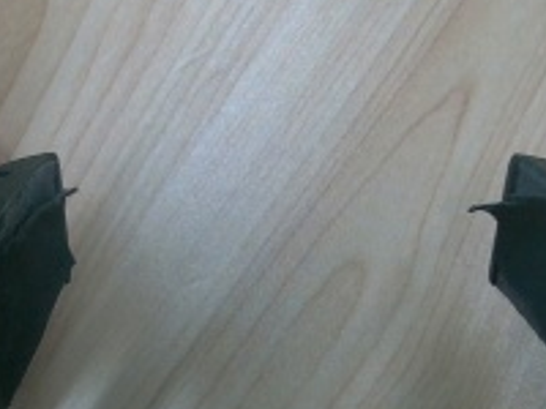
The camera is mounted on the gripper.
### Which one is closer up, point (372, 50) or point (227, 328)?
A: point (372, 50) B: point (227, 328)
B

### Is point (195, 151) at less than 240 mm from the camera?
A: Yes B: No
A

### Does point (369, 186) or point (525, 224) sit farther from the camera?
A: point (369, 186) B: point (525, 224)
A

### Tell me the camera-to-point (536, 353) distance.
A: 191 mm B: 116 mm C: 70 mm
B

